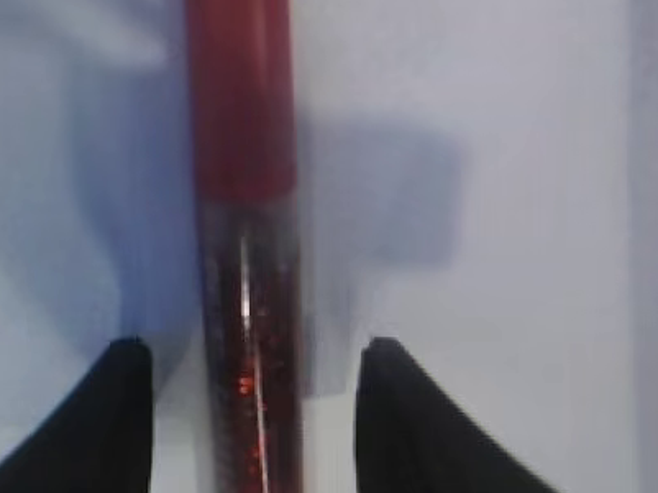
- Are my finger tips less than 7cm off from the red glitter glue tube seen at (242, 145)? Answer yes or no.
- yes
